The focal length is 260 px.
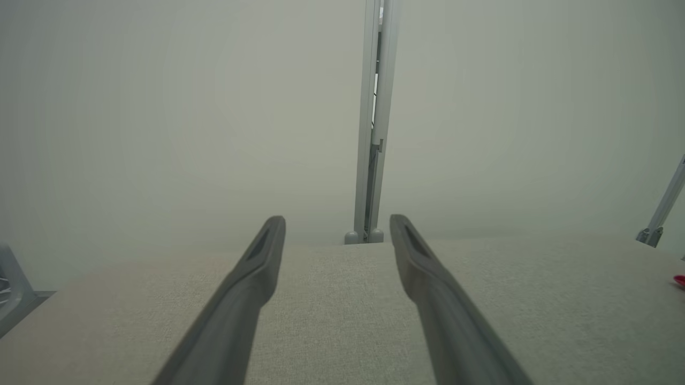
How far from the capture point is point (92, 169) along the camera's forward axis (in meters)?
0.612

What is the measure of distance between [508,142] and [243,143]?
27.44 inches

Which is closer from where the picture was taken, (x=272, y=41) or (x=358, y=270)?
(x=358, y=270)

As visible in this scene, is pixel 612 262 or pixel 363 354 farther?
pixel 612 262

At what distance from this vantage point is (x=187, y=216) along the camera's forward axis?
68.8cm

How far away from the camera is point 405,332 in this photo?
27.7 cm

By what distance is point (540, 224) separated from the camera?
0.822m

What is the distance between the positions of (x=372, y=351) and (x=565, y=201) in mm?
871

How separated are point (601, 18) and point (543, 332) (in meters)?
0.770

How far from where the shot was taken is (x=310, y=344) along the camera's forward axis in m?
0.262

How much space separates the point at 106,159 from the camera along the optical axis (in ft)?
1.991

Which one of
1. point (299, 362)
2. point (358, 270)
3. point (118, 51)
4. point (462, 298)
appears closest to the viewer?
point (462, 298)

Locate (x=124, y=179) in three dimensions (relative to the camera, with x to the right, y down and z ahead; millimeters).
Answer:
(-538, -59, 630)

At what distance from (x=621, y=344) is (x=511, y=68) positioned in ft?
2.026

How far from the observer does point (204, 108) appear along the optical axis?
1.931ft

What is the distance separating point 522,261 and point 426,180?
35.8cm

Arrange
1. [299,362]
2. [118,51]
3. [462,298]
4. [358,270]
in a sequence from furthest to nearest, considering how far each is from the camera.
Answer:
1. [118,51]
2. [358,270]
3. [299,362]
4. [462,298]

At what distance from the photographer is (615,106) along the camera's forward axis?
68.6 cm

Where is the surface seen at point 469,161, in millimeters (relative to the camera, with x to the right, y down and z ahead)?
(352, -115, 718)

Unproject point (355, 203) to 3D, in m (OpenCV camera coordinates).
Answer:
(0.037, 0.001, 0.729)

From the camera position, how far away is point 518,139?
0.703 m

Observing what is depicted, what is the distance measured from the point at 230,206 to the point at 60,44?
1.588 ft

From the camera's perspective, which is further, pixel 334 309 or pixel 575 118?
pixel 575 118
